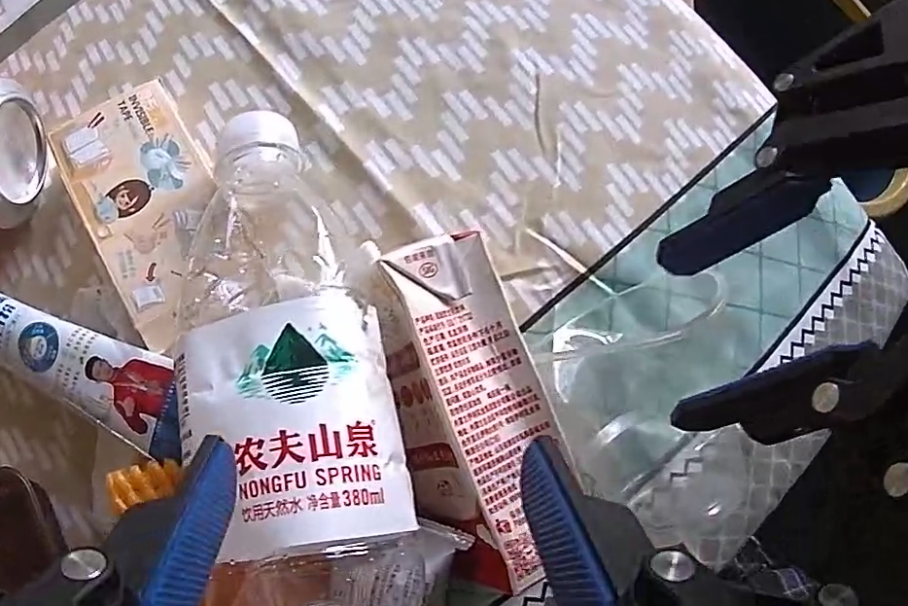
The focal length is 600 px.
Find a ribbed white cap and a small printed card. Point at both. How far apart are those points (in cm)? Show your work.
Ribbed white cap: pixel (249, 127), depth: about 20.6 cm
Small printed card: pixel (136, 175), depth: about 22.9 cm
Gap across the image: about 5.4 cm
Depth gap = 22.9 - 20.6 = 2.3 cm
Straight-line distance = sqrt(gap across the image^2 + depth gap^2) = sqrt(5.4^2 + 2.3^2) = 5.9 cm
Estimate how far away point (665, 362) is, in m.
0.233
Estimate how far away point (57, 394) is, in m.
0.205
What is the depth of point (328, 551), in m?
0.143
